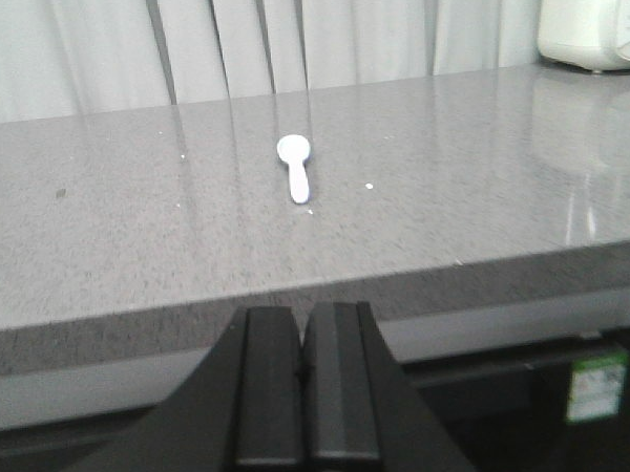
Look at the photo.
quick q: pixel x=605, y=313 farther from cam than pixel x=127, y=0? no
Does the camera see pixel x=400, y=84 at a greater distance than pixel x=141, y=425? yes
For this image, determine the depth of pixel x=46, y=17. 33 inches
how far away is pixel x=537, y=251 from the camera in this shot 15 inches
Pixel x=89, y=429 is how far from the camera? 15 inches
How distant is pixel x=127, y=0 from pixel x=605, y=313? 32 inches
